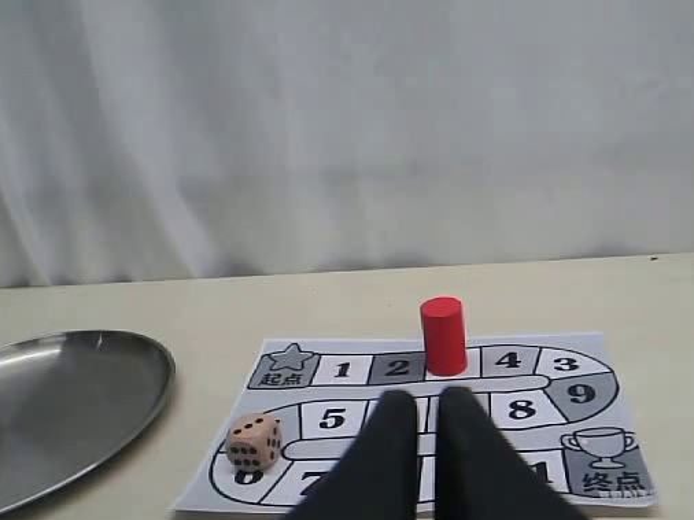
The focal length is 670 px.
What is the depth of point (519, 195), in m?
0.707
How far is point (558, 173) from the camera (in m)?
0.692
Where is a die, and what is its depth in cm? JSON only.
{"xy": [253, 442], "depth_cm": 44.8}
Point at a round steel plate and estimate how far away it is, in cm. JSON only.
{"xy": [48, 405], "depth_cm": 56.8}
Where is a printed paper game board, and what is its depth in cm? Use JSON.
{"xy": [593, 489], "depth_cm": 40.8}
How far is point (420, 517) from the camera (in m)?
0.407
